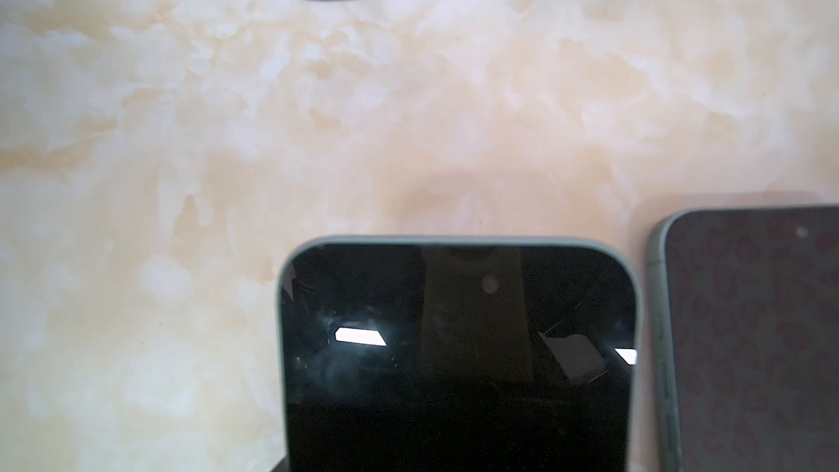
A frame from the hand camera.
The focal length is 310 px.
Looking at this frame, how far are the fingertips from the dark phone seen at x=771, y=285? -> 10.9 centimeters, roughly.
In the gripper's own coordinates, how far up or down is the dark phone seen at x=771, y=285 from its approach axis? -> You'd move 4.1 centimeters up.
